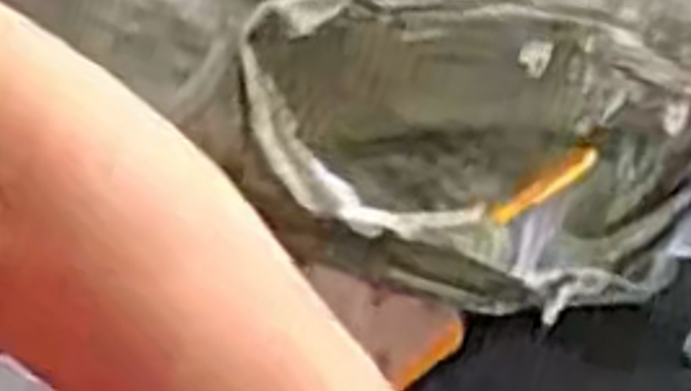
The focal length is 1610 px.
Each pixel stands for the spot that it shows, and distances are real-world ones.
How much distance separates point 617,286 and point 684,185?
73 millimetres

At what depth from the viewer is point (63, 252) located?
0.38 metres

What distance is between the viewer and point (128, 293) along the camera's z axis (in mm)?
383

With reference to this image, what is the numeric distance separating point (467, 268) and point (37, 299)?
0.547 feet

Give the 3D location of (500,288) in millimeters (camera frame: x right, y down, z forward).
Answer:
(51, 31, 526)

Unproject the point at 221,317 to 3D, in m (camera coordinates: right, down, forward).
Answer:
(-0.029, 0.029, 0.384)

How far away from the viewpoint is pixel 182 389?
0.40 metres

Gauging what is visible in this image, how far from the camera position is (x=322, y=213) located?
487 millimetres

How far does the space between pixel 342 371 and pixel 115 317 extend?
0.06m

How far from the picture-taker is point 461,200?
1.777 feet

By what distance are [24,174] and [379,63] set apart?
0.613ft

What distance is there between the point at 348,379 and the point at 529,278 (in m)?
0.14

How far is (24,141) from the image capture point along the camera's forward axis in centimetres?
36.2

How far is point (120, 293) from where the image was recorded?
0.38m

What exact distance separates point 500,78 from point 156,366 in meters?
0.20

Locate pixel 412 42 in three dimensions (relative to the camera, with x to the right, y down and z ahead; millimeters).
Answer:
(22, -50, 523)

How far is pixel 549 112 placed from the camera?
0.56m

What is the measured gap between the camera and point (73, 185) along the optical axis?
36.8 centimetres
